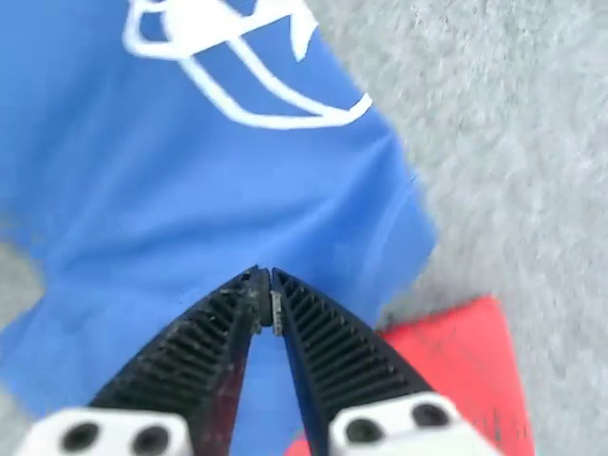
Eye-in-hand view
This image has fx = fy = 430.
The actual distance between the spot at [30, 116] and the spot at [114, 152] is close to 3.4 cm.
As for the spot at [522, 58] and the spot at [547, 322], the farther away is the spot at [547, 322].
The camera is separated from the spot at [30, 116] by 17.7 cm.
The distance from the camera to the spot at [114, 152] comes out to 18.7 cm.
